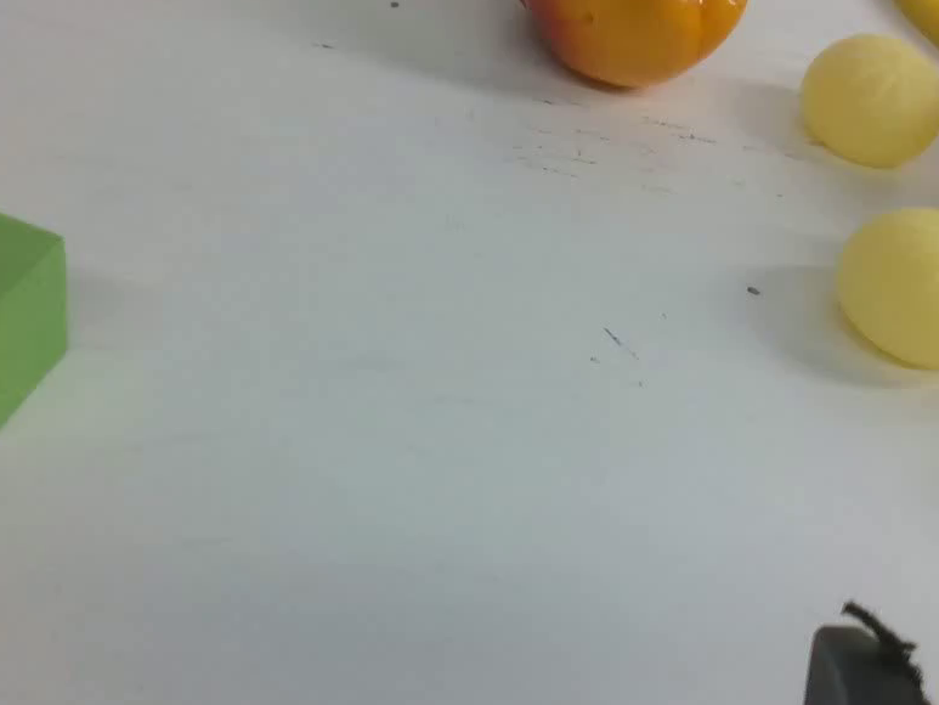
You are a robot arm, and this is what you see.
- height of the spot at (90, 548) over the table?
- 0.0 centimeters
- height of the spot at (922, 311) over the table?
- 2.3 centimeters
